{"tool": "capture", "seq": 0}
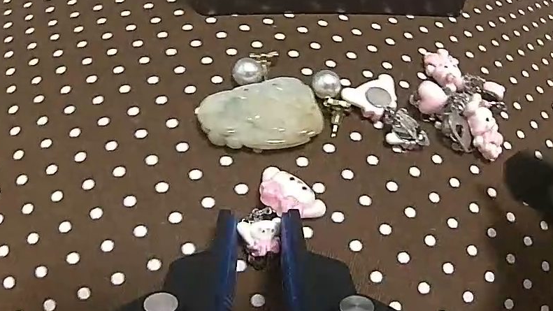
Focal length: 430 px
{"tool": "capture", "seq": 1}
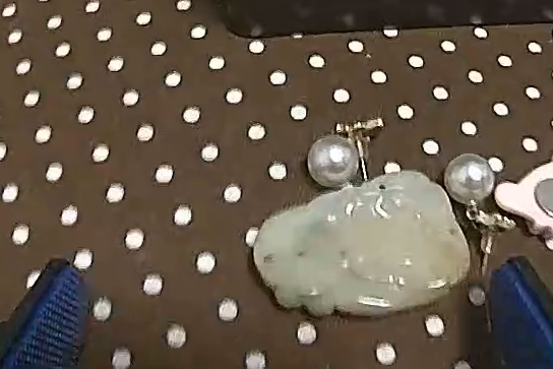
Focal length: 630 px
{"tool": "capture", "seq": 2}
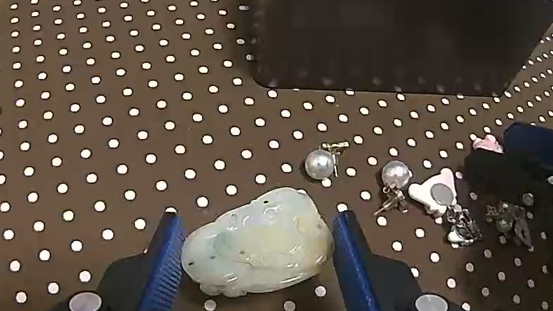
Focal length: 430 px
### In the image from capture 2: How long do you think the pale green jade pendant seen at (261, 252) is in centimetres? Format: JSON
{"answer_cm": 4.2}

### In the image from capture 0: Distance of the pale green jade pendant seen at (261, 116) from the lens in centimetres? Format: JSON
{"answer_cm": 15.0}

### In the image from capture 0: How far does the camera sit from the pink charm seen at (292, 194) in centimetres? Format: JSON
{"answer_cm": 13.1}

